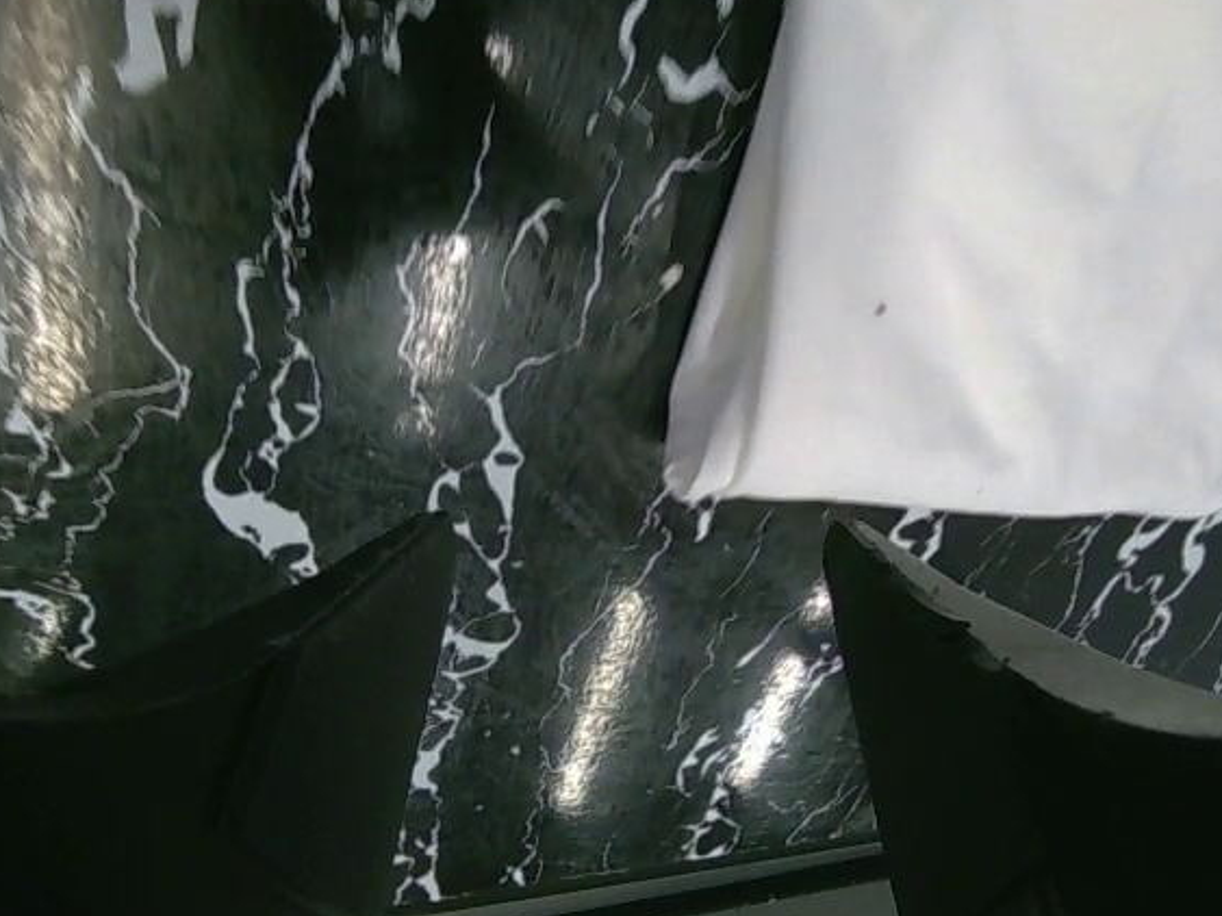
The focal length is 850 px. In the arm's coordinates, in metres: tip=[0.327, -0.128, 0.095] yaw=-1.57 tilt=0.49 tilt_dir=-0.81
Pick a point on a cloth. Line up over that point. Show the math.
Cloth: at (1025, 268)
Spot straight below the gripper: (526, 349)
Gap right in the picture: about 0.134 m
Gap up in the picture: about 0.015 m
Picture right, in the arm's axes = (cos(yaw), sin(yaw)) = (cos(-1.57), sin(-1.57)) = (0.001, -1.000)
Picture up, in the arm's axes = (-sin(yaw), cos(yaw)) = (1.000, 0.001)
Move = gap right * picture right + gap up * picture up = 0.134 * (0.001, -1.000) + 0.015 * (1.000, 0.001) = (0.015, -0.134) m
Goal = tip + move = (0.327, -0.128) + (0.015, -0.134) = (0.342, -0.262) m
Length of the move = sqrt(0.015^2 + (-0.134)^2) = 0.135 m
Lined up already (within 0.02 m)? 0.135 >= 0.02, so no
